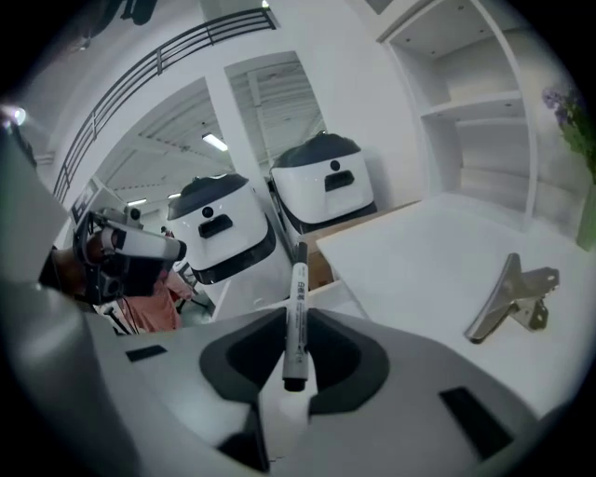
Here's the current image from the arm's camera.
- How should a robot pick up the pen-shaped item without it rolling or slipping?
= Grip gently around the middle of its barrel
- What's the z-distance of the marker at pixel (296, 313) from the camera in inches? Just the number.
= 4.3
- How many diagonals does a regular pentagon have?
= A regular pentagon has five diagonals.
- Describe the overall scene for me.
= A wide-angle view looks out over a gripper in a bright, mostly white indoor space. Two rounded white machines with dark tops stand in the background, with a black railing above them. On the right are a white tabletop, built-in shelves and some purple flowers.
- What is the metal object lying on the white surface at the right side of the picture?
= A silver bulldog-style clip
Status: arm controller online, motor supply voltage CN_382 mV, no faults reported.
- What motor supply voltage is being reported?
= The reported motor supply voltage is CN_382 mV.
